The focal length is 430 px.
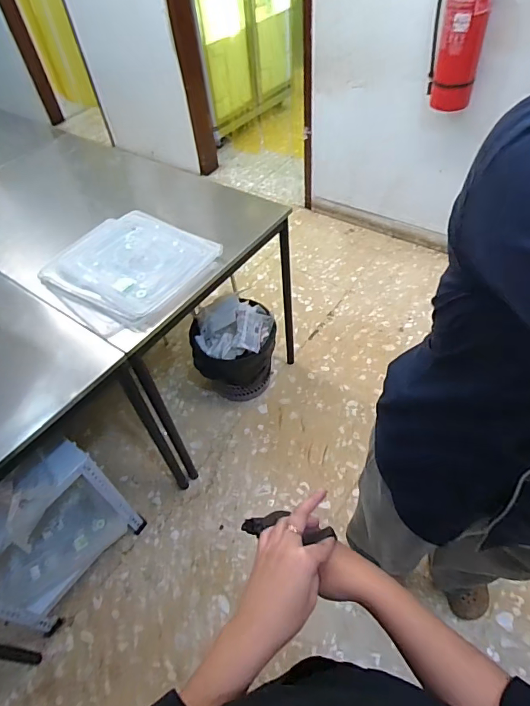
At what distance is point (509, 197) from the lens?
326mm

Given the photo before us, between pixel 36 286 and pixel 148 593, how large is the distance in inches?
39.40

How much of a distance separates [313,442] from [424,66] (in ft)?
5.430

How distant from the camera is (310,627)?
1.194m

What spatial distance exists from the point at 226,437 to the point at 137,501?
38.5 centimetres

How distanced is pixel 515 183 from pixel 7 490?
1.001 metres

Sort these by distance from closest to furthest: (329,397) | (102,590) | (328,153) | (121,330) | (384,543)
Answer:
(384,543) < (121,330) < (102,590) < (329,397) < (328,153)

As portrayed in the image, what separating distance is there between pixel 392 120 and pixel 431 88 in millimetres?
413

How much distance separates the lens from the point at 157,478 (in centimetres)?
151.3

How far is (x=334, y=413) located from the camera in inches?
65.27

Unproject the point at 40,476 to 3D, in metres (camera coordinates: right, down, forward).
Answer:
(-0.548, 0.301, 1.039)

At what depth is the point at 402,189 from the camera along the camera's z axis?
2285 mm

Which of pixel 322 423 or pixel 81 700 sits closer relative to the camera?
pixel 81 700

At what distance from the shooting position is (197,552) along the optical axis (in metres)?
1.329

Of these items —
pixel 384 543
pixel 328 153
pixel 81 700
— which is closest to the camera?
pixel 384 543

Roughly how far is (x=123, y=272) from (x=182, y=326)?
82.0cm

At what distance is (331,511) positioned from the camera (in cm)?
143.6

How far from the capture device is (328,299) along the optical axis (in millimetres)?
2069

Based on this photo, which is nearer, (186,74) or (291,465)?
(291,465)

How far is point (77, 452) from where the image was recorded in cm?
106.3

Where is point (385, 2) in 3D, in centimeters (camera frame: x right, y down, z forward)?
(48.7, -142.5, 173.0)

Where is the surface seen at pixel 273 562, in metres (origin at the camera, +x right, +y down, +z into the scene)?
(0.008, 0.204, 0.414)
